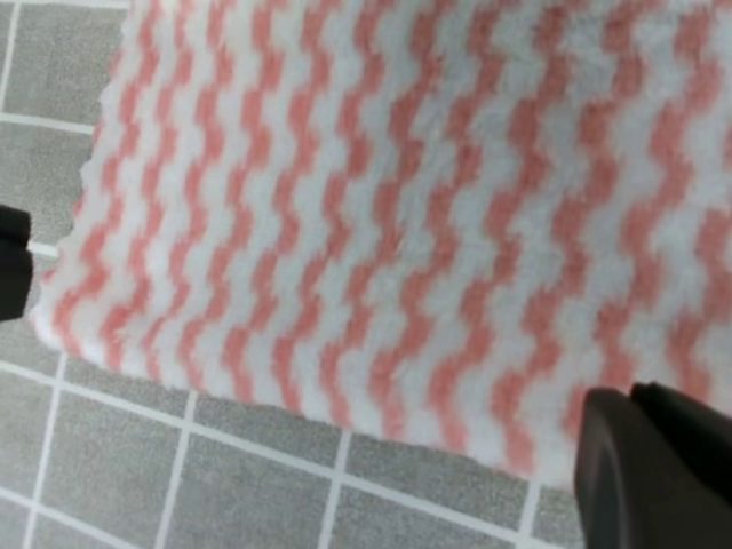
(1) How far off is the spot at pixel 585,72 from whoever took this picture?
Solution: 160 mm
(2) Is the spot at pixel 418,46 less than 100 mm out from the lens? True or false?
Solution: False
(3) What's the camera depth reading for the spot at pixel 605,52?
Solution: 159 mm
(4) Give the depth of the spot at pixel 613,480 relative to the camera.
Solution: 83 mm
(5) What's the depth of the spot at pixel 569,217 in this frame?
Solution: 159 mm
(6) Need depth of the spot at pixel 145,21 from the camera.
Solution: 207 mm
